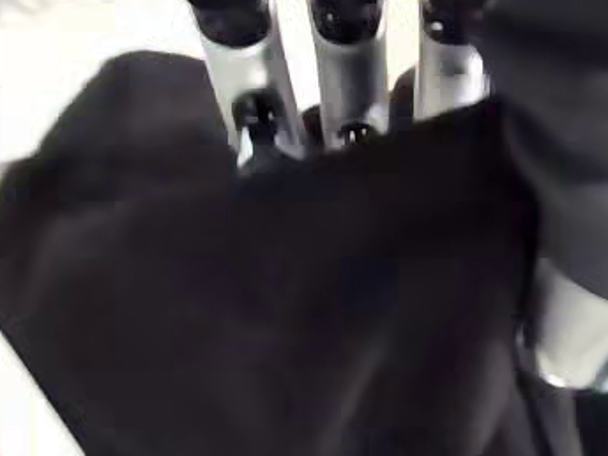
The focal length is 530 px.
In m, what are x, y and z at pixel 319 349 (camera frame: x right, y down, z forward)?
(0.003, 0.022, 0.099)

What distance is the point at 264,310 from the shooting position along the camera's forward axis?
0.102 m

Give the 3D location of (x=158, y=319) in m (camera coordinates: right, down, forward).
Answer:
(-0.028, 0.018, 0.112)

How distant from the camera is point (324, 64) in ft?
0.310

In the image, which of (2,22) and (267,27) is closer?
(267,27)

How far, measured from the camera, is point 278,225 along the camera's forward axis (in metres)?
0.097

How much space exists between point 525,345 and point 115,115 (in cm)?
13.0

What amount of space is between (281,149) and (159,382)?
54mm

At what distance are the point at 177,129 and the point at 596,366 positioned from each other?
122 mm

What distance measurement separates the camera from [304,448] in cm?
10.7

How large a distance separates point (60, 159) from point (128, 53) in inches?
1.61

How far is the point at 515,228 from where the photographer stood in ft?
0.262

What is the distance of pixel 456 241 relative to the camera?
8.3cm

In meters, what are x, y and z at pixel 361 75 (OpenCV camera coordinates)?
(0.010, -0.026, 0.094)

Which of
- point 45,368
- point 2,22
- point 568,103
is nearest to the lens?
point 568,103

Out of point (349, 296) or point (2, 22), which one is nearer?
point (349, 296)

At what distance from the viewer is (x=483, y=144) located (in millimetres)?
83

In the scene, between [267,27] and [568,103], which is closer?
[568,103]

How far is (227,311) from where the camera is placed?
0.345ft

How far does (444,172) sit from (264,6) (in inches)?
1.55

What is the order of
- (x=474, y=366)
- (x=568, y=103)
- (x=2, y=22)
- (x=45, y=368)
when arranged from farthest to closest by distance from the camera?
(x=2, y=22)
(x=45, y=368)
(x=474, y=366)
(x=568, y=103)

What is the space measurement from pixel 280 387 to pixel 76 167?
92mm

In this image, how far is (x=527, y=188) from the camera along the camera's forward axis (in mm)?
79
